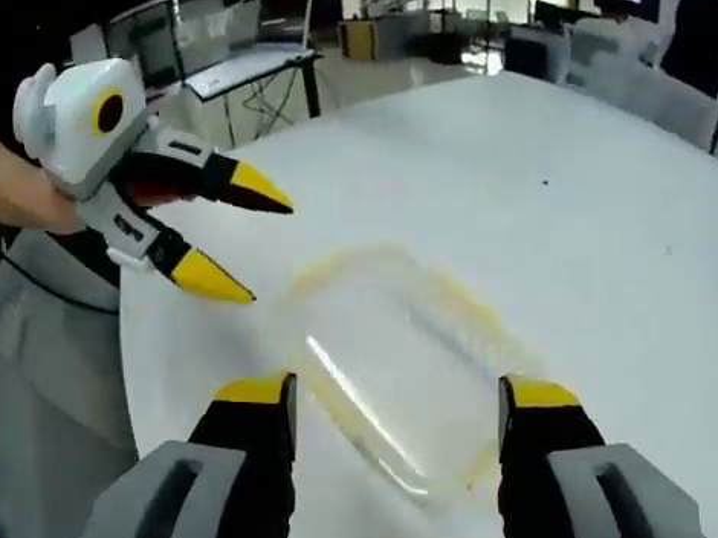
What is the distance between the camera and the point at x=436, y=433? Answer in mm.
210mm
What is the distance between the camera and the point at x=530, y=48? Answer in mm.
3129mm
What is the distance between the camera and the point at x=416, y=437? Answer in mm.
210mm
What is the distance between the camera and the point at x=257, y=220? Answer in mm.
418mm
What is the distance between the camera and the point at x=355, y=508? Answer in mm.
179mm
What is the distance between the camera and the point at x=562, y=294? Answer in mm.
269mm
